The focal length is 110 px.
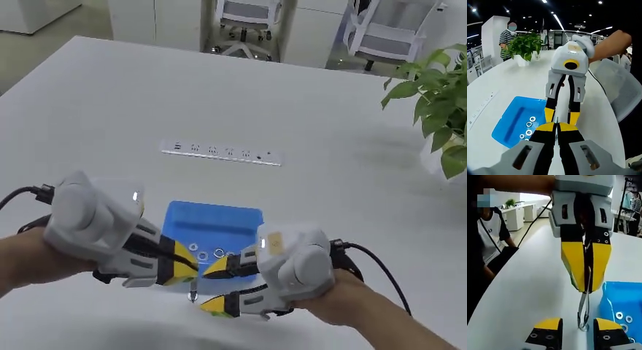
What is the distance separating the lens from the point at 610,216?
0.112m

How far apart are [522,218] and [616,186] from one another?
348.7 cm

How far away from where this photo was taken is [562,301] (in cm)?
20.1

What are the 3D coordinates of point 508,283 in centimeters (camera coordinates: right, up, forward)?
(-11.5, -4.9, 24.7)

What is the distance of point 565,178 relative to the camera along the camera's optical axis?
103mm

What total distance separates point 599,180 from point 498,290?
281mm

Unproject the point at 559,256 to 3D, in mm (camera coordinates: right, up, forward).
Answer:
(15, 20, 341)

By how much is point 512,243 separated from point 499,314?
2.876 ft

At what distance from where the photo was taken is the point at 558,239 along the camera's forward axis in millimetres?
456

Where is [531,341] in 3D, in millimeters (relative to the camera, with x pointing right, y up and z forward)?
(-21, -60, 66)

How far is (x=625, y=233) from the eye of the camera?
1.780 meters

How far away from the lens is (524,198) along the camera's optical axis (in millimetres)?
3832

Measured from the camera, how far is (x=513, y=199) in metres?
3.032

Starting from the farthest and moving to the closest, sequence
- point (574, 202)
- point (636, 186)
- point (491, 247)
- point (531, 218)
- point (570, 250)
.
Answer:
point (531, 218)
point (636, 186)
point (491, 247)
point (574, 202)
point (570, 250)

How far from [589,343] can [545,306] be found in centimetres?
10.5

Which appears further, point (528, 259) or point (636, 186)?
point (636, 186)

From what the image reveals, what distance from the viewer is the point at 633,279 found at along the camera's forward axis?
233mm

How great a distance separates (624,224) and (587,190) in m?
2.192

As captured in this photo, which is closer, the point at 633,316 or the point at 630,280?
the point at 633,316

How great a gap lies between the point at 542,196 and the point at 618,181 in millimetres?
2937

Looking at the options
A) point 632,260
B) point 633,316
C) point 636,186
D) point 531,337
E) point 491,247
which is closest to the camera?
point 531,337

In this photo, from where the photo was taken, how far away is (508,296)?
21.4cm

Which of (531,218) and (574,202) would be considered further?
(531,218)
